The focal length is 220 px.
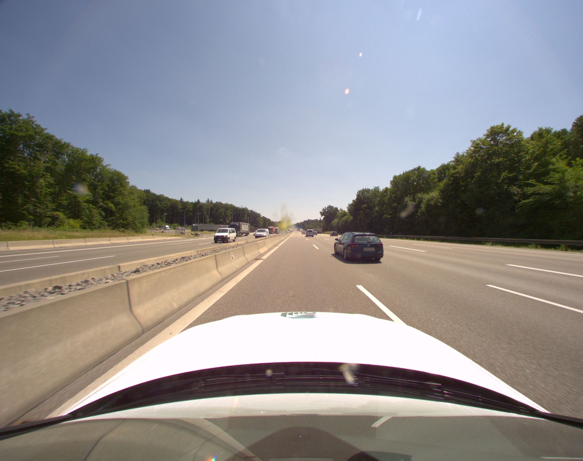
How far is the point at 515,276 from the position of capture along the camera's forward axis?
698 centimetres

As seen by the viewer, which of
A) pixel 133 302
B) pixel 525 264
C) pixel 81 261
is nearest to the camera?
pixel 133 302

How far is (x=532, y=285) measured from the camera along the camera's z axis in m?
5.89

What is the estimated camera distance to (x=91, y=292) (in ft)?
8.87

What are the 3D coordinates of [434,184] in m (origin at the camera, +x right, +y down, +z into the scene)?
(31.77, -9.97, 49.91)

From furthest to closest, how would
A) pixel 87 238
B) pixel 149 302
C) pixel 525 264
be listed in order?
pixel 87 238, pixel 525 264, pixel 149 302

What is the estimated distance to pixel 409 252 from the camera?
49.2 feet

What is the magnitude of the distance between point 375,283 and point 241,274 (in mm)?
4474

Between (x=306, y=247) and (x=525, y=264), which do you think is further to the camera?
(x=306, y=247)

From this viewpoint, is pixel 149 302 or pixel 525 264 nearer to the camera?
pixel 149 302

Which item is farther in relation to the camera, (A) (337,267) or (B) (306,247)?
(B) (306,247)

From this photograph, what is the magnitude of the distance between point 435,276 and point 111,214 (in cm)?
9611

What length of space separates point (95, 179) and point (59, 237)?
4882 centimetres

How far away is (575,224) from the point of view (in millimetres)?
19502

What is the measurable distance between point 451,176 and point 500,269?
3202 cm

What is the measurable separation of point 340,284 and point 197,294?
3.69 meters

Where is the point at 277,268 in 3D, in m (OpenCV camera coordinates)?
(-0.73, 1.58, 8.97)

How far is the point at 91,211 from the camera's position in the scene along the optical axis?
55.8 m

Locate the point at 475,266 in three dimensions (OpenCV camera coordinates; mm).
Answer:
(7409, 1529, 8985)

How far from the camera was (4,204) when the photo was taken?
4562cm

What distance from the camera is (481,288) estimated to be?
5.68 meters

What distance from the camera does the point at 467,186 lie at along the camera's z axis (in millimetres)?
31397

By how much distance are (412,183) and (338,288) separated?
50.0 metres
